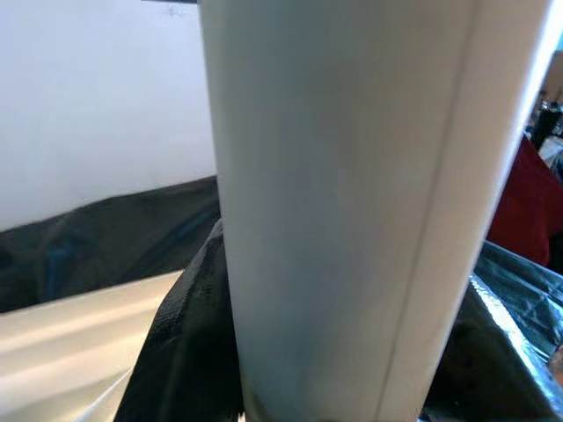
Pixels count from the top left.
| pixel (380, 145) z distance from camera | 48 mm |
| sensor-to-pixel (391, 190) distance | 51 mm |
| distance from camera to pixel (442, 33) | 42 mm |
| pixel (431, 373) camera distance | 61 mm |
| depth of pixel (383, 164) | 49 mm |
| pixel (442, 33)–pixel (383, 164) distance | 17 mm |
